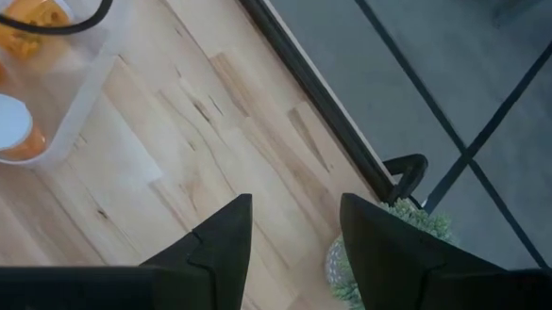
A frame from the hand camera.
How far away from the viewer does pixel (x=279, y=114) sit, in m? Close to 0.422 meters.
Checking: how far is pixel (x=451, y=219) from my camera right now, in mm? Somewhere near 1731 millimeters.
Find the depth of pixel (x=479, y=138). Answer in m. 1.991 meters, roughly.
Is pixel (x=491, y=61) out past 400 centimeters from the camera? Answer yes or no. no
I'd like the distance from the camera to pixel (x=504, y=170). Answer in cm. Looks like 202.9 centimeters.
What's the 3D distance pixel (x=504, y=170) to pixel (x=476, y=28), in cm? It's about 104.7 centimeters.
